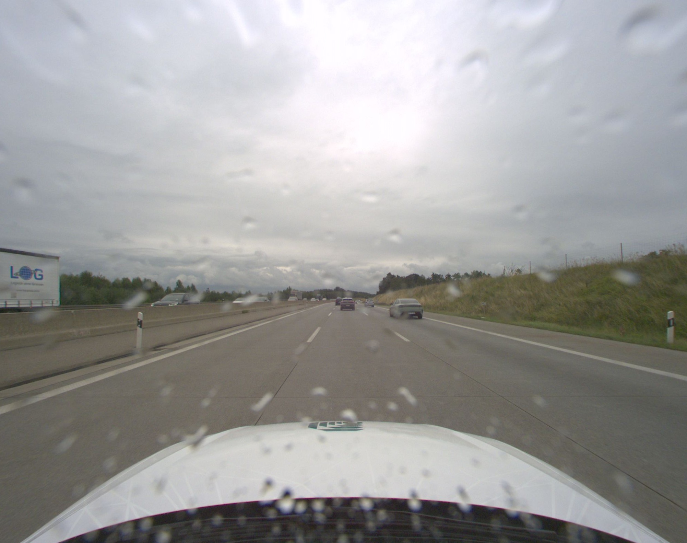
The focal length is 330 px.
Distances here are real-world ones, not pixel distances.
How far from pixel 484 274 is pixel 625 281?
2365 cm

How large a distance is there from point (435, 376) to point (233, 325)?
592 inches

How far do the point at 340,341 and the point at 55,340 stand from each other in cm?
853

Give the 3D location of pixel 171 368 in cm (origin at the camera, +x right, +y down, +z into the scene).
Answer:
(-385, 213, 713)

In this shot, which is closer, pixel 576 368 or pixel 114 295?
pixel 576 368

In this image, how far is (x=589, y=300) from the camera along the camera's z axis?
19.2 meters

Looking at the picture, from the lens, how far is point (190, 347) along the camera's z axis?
10.4 meters

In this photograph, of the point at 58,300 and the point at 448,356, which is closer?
the point at 448,356

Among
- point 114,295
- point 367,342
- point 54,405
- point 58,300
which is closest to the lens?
point 54,405

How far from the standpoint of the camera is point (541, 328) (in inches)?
607

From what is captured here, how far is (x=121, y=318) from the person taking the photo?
12.2m

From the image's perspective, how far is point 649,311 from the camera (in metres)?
15.3

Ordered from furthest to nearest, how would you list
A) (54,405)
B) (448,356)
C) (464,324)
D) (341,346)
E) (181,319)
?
(464,324)
(181,319)
(341,346)
(448,356)
(54,405)

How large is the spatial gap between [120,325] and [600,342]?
16.7 meters

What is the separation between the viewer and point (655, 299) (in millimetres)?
15816

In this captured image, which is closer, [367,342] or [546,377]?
[546,377]

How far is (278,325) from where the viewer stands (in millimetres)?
18367

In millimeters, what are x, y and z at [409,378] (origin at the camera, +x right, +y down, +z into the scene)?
(1222, 1993, 6189)

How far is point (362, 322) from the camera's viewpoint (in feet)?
64.9

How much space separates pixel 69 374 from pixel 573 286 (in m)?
26.5

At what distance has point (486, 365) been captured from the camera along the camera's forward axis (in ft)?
24.2

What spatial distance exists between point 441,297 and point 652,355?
40264 mm

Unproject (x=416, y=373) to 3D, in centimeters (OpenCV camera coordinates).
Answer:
(143, 199, 650)
